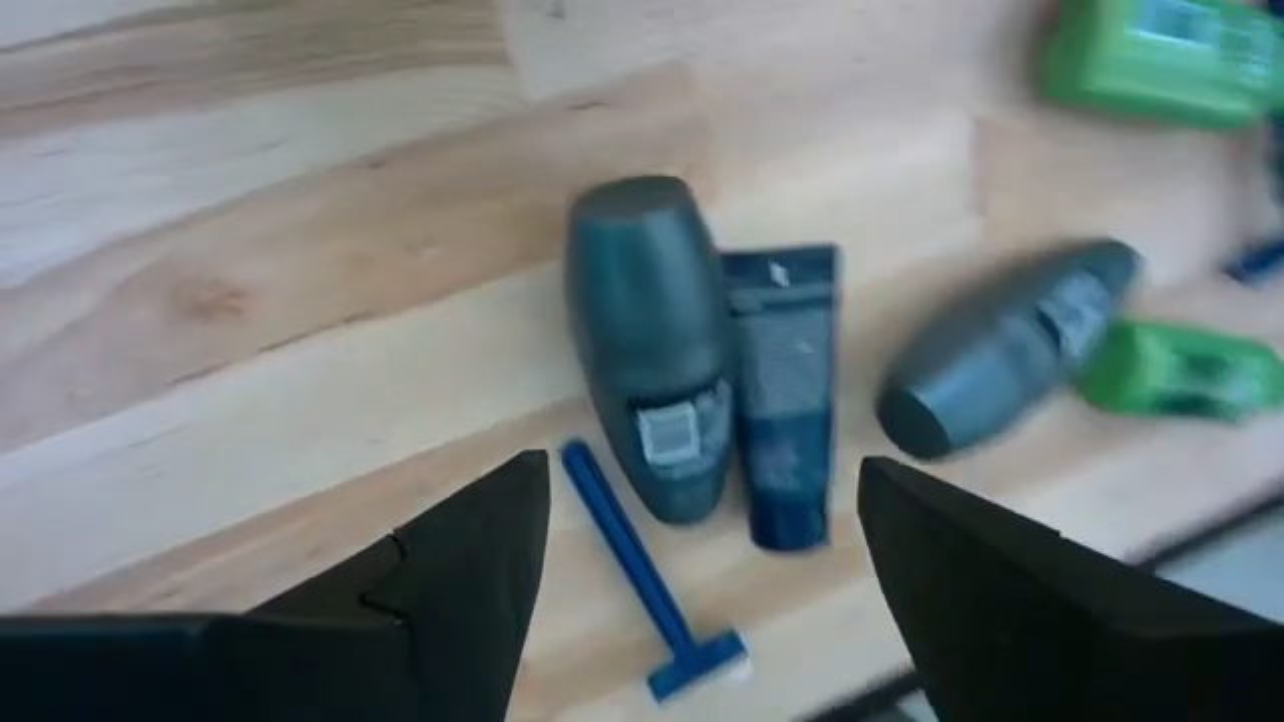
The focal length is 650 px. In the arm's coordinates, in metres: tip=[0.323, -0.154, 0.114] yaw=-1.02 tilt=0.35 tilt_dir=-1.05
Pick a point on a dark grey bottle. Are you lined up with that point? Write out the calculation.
Dark grey bottle: at (645, 267)
Where the gripper would land: (597, 351)
Gap right in the picture ≈ 0.011 m
Gap up in the picture ≈ 0.022 m
Picture right, in the arm's axes = (cos(yaw), sin(yaw)) = (cos(-1.02), sin(-1.02)) = (0.523, -0.852)
Picture up, in the arm's axes = (-sin(yaw), cos(yaw)) = (0.852, 0.523)
Move = gap right × picture right + gap up × picture up = 0.011 × (0.523, -0.852) + 0.022 × (0.852, 0.523) = (0.024, 0.002) m
Goal = tip + move = (0.323, -0.154) + (0.024, 0.002) = (0.347, -0.152) m
Length of the move = √(0.024² + 0.002²) = 0.024 m
Lined up (within 0.02 m)? 0.024 ≥ 0.02, so no
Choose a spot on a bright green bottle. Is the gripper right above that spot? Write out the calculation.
Bright green bottle: at (1166, 370)
Where the gripper would land: (597, 351)
Gap right in the picture ≈ 0.222 m
Gap up in the picture ≈ -0.032 m
Picture right, in the arm's axes = (cos(yaw), sin(yaw)) = (cos(-1.02), sin(-1.02)) = (0.523, -0.852)
Picture up, in the arm's axes = (-sin(yaw), cos(yaw)) = (0.852, 0.523)
Move = gap right × picture right + gap up × picture up = 0.222 × (0.523, -0.852) + (-0.032) × (0.852, 0.523) = (0.089, -0.206) m
Goal = tip + move = (0.323, -0.154) + (0.089, -0.206) = (0.412, -0.360) m
Length of the move = √(0.089² + (-0.206)²) = 0.224 m
Lined up (within 0.02 m)? 0.224 ≥ 0.02, so no
